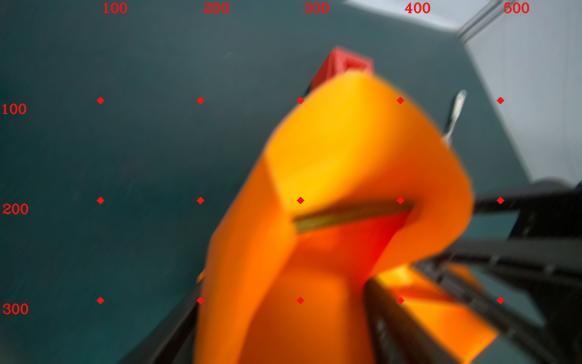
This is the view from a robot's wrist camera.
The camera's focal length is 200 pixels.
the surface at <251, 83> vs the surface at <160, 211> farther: The surface at <251, 83>.
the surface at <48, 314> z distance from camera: 15.2 cm.
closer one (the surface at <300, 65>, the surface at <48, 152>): The surface at <48, 152>.
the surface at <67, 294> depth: 15.8 cm.
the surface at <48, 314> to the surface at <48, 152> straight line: 12.3 cm.
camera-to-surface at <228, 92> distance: 25.5 cm.
